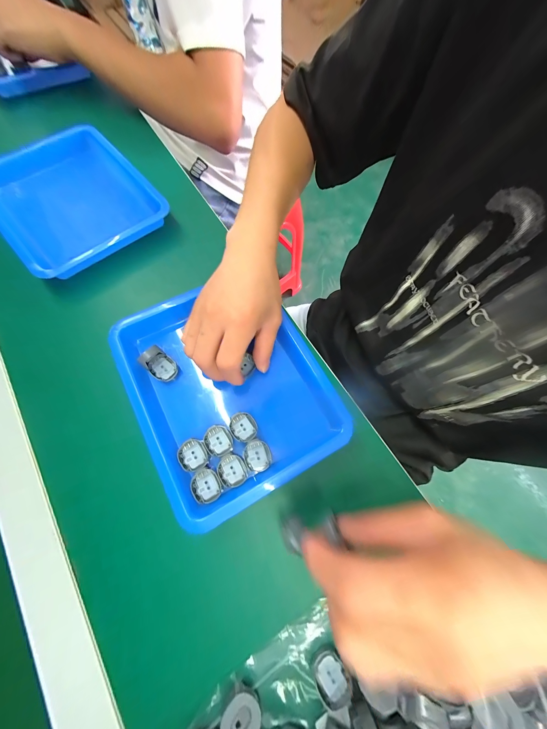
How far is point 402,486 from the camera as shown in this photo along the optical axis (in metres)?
0.227

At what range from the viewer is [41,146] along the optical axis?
33.6cm

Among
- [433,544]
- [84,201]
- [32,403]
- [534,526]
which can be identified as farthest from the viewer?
[534,526]

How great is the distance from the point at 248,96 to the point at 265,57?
6.3cm

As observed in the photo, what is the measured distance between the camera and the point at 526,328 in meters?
0.183

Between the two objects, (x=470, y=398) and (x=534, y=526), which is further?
(x=534, y=526)

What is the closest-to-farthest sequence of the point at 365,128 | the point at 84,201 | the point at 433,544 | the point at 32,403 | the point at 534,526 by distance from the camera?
1. the point at 433,544
2. the point at 365,128
3. the point at 32,403
4. the point at 84,201
5. the point at 534,526

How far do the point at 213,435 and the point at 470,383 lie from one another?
0.248 m

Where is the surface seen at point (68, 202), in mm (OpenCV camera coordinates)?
(-295, -234, 350)

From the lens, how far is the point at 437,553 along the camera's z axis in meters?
0.123

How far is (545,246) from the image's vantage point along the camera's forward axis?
0.158 m

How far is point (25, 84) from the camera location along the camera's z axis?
0.401m

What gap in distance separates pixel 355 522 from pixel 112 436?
356 millimetres

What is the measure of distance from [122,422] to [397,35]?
50.8 cm

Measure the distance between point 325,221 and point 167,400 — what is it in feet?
4.586

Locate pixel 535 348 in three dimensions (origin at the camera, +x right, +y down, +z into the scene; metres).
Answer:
(0.199, -0.012, 0.184)

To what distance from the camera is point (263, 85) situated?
0.501m

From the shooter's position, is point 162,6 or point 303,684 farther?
point 162,6

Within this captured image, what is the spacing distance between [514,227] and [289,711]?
1.278ft

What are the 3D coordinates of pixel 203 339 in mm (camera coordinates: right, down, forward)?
(-59, -21, 205)

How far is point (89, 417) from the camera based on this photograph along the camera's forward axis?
0.352 m

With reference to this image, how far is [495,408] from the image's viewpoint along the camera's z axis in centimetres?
21.7
